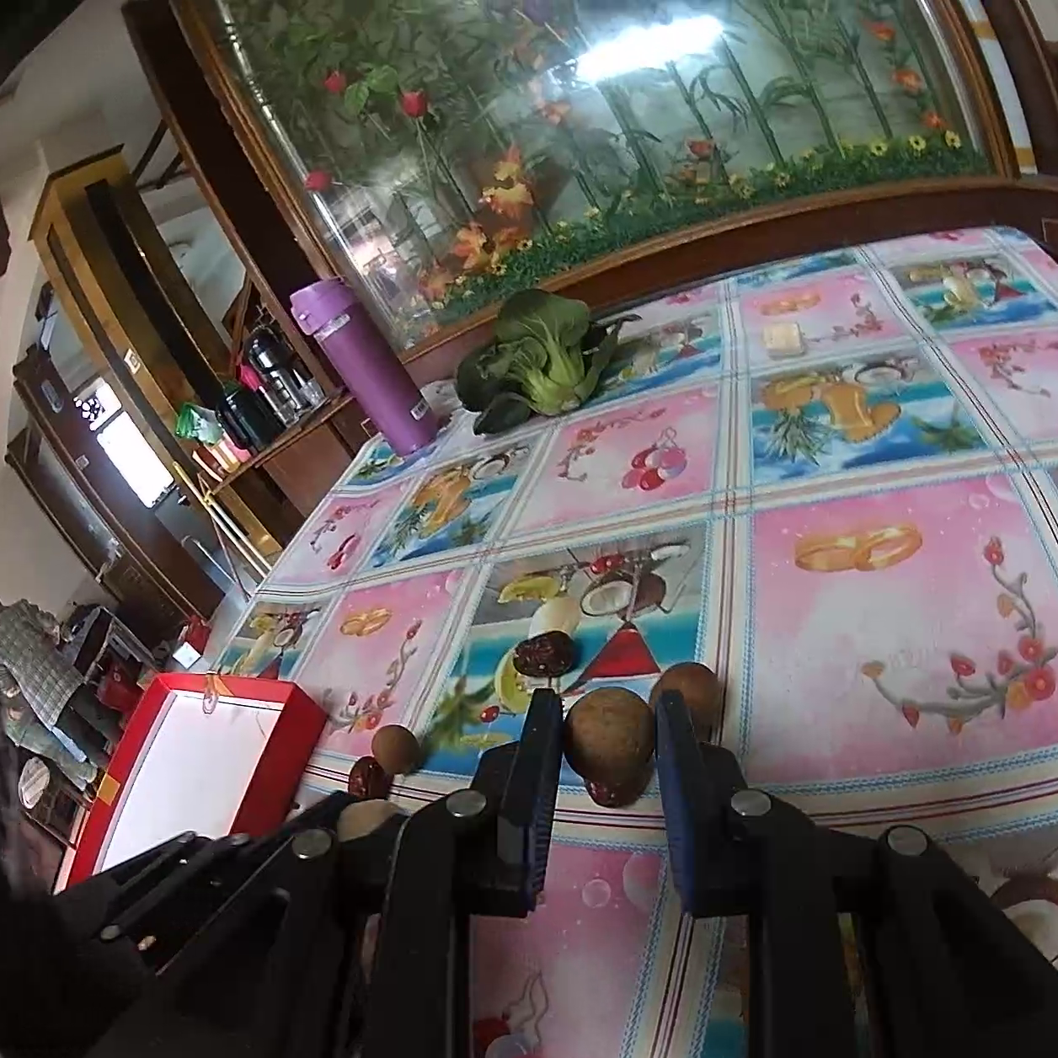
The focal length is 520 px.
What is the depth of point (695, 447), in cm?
29.3
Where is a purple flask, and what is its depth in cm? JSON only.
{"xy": [325, 309], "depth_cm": 41.9}
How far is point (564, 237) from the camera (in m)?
1.129
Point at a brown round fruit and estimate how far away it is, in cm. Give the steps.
Pixel: (681, 675)
Opposite edges: (661, 675), (720, 714)
Apparent span = √((720 - 661)² + (714 - 675)²) = 71 px
True span ≈ 2.3 cm
Distance = focal length × true span / apparent span = 520 × 2.3 / 71 = 16.8 cm
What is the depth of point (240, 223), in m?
1.037
